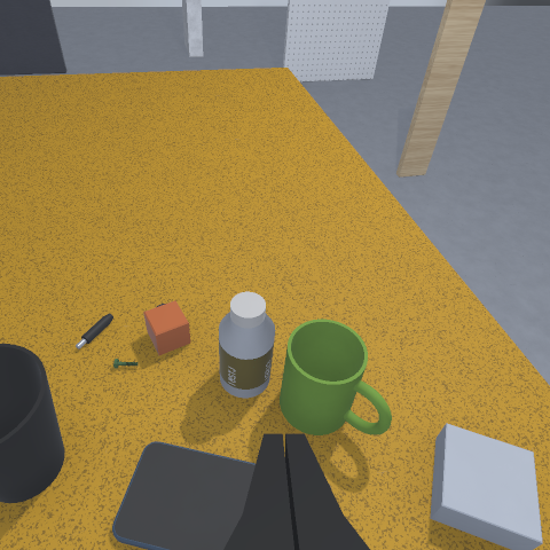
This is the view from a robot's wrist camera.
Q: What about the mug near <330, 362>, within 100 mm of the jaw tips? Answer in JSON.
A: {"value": false}
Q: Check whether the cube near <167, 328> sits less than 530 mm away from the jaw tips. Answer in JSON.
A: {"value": true}
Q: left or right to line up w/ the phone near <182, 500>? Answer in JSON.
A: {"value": "left"}
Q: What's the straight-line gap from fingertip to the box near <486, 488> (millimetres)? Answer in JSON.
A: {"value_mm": 289}
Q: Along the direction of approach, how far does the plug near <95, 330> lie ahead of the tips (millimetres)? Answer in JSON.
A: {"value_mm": 320}
